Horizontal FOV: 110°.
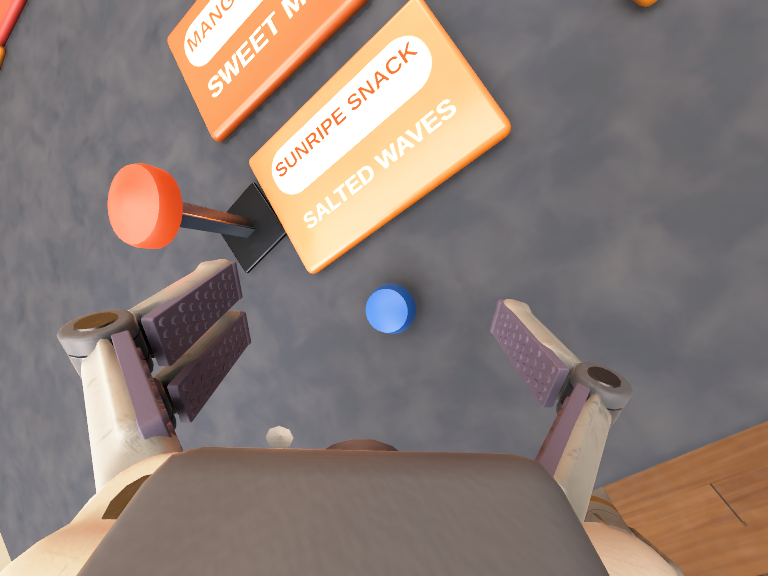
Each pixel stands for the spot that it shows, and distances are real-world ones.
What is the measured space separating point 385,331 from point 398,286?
39mm

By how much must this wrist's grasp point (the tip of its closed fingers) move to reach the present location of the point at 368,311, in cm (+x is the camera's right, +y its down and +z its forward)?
(-0.7, 0.9, 9.3)

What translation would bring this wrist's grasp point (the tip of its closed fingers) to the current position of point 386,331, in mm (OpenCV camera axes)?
(8, 25, 89)

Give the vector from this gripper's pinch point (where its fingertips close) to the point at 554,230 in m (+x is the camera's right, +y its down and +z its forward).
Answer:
(0.135, -0.054, 0.072)

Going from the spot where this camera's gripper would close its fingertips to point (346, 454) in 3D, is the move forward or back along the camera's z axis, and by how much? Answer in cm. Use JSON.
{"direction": "back", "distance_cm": 11.1}

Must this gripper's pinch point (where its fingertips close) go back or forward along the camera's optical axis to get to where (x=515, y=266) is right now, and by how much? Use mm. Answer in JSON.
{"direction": "forward", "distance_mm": 82}

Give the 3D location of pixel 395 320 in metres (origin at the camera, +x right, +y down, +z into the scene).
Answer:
(0.009, 0.026, 0.217)

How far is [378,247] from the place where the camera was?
9.84 inches

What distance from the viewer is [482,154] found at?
0.218 m

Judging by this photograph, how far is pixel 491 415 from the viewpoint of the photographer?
0.226 metres

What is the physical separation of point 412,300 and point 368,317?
0.039 meters

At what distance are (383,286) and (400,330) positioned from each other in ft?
0.129

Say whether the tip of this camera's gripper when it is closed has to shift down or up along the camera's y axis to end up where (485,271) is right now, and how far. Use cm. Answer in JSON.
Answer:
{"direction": "up", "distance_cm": 2.4}

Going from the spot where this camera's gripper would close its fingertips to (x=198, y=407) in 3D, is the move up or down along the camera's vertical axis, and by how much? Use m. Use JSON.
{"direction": "down", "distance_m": 0.034}

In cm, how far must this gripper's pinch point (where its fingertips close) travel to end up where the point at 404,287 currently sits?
11.5

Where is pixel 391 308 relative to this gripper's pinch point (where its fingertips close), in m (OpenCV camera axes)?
(0.012, 0.006, 0.084)

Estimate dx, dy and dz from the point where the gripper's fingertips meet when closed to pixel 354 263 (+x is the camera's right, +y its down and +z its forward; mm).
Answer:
(-22, -34, 126)

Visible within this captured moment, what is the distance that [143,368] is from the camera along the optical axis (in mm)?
61

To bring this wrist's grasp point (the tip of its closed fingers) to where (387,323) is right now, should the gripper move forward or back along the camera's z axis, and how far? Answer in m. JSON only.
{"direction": "forward", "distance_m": 0.087}

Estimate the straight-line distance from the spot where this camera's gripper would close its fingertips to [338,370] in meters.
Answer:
0.160
